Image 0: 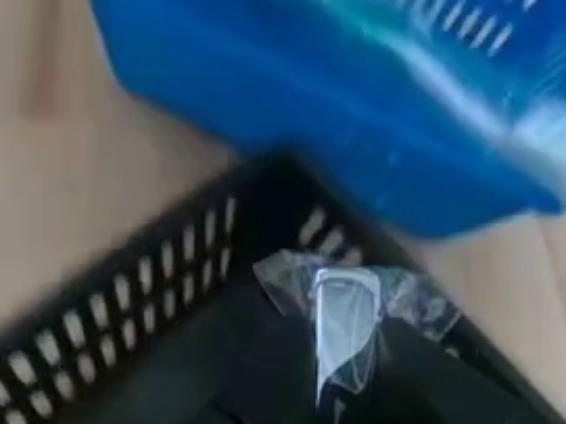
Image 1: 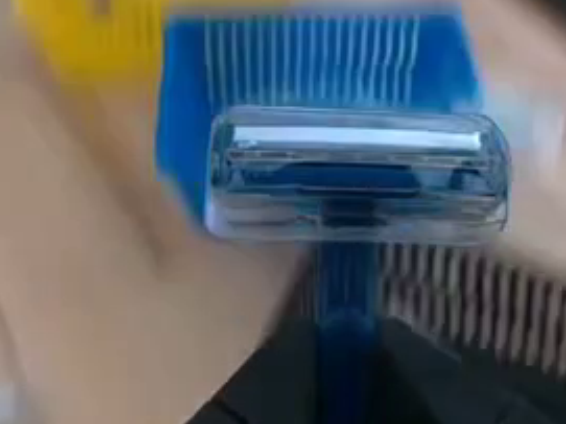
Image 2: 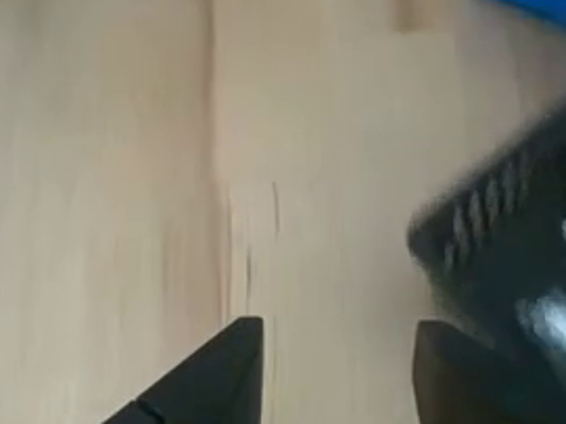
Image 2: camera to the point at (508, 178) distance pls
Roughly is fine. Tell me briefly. Close to 8 inches.
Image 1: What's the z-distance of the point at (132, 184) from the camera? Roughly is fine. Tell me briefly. The camera is 14 inches from the point at (132, 184).
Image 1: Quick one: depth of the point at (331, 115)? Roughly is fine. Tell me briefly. That's 4 inches.
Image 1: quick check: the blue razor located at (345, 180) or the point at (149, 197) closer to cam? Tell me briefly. The nearer one is the blue razor located at (345, 180).
